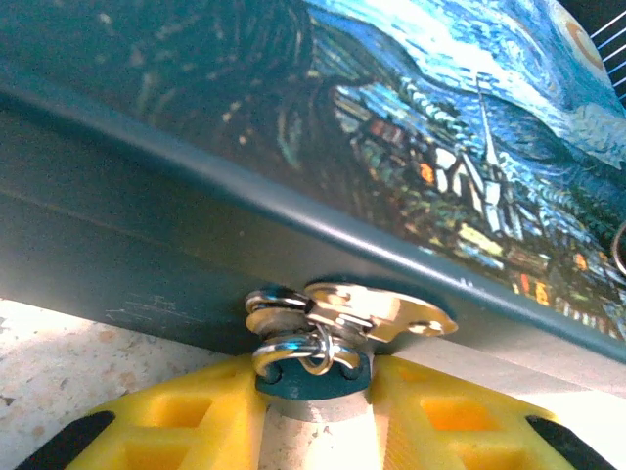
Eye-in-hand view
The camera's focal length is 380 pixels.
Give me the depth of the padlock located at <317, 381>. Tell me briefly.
Maybe 7.8 centimetres.

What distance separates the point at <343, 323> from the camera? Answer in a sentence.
Its depth is about 6.4 centimetres.

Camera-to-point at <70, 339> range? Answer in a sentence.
That's 8.5 centimetres.

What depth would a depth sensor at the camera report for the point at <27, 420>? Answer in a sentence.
Its depth is about 7.6 centimetres.

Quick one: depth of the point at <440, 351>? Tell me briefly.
Roughly 8.6 centimetres from the viewpoint.

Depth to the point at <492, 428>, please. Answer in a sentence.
It's about 6.1 centimetres away.

